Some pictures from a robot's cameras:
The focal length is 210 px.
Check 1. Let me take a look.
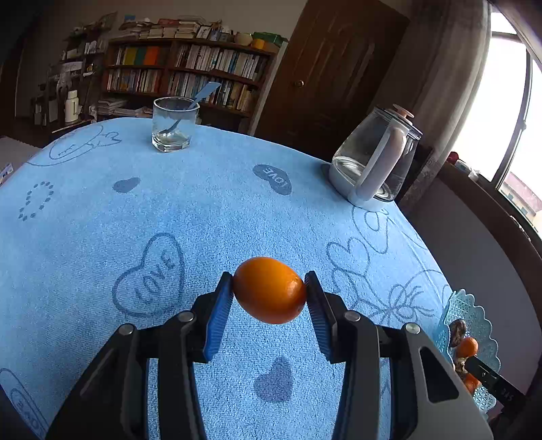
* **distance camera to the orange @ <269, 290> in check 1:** 10.1 cm.
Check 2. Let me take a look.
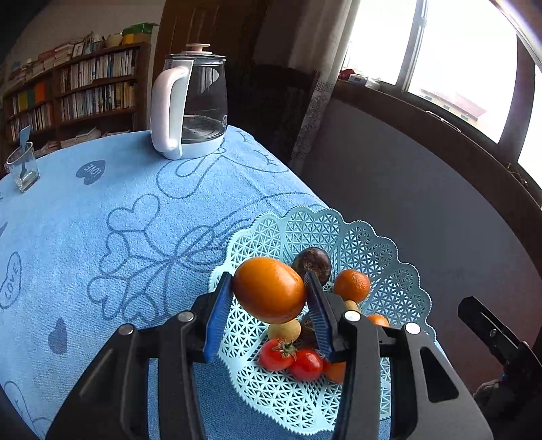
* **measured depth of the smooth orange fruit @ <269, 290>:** 10.0 cm.
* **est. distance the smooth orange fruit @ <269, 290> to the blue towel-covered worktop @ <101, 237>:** 20.8 cm.
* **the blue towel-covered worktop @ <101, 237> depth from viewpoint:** 18.1 cm.
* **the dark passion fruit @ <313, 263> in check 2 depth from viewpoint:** 19.1 cm.
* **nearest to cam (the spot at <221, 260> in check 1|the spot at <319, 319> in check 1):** The spot at <319, 319> in check 1.
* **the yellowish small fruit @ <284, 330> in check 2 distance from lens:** 14.7 cm.
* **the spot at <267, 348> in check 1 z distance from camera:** 13.6 cm.
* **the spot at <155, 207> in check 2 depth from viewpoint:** 23.2 cm.
